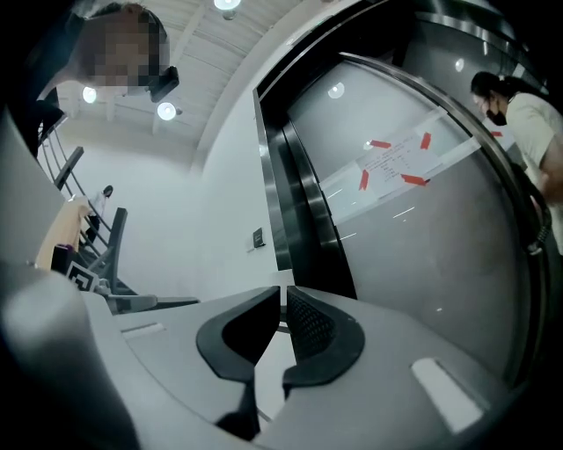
The depth gap between pixel [264, 274] and the farther pixel [238, 264] is 19.8 centimeters.
Measured point to point, pixel [161, 258] and pixel [238, 264] are 291.0 centimeters apart.
The estimated depth of pixel [288, 133] from the camera is 91.8 centimeters.
The z-distance from the camera to pixel [335, 226] is 57.6 centimeters.
Between pixel [161, 258] and pixel [197, 154], the object deeper in the scene is pixel [197, 154].
Between pixel [264, 274] and pixel [335, 226], the distance is 40.5 centimeters.
In this image, the depth of pixel [241, 257] is roughly 79.3 centimeters.
Pixel [197, 154] and pixel [288, 133] are 459.1 centimeters apart.
